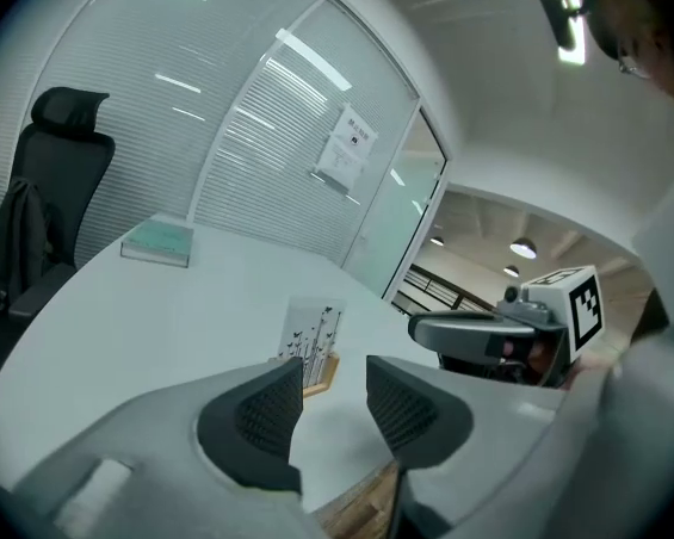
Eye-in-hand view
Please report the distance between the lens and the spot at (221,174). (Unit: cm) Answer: 70.5 centimetres.
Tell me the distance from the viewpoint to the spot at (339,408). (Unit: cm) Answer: 22.7 centimetres.
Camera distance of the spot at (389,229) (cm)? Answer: 166.0 centimetres.
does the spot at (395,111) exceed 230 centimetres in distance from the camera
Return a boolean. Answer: False
